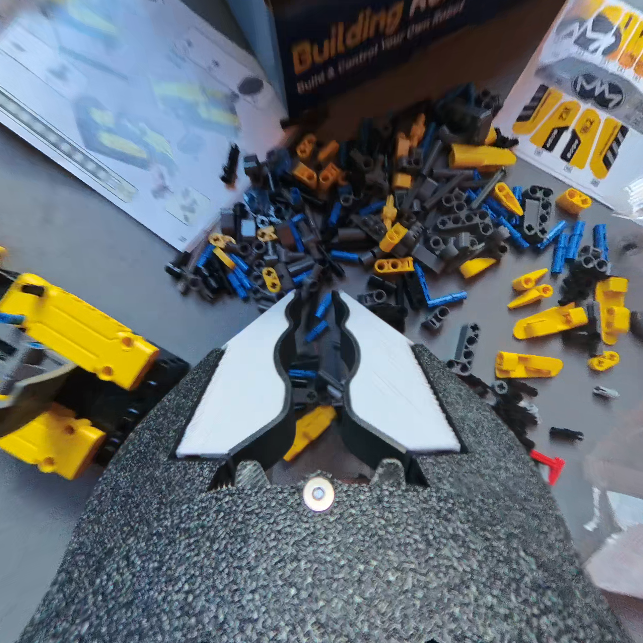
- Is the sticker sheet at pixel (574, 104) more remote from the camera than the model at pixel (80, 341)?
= yes
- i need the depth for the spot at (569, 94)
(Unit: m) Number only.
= 0.173
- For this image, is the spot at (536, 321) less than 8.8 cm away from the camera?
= no
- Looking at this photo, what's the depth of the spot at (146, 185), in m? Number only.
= 0.166
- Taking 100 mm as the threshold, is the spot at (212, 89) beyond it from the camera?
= yes
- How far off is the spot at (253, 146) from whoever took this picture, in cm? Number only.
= 16.9
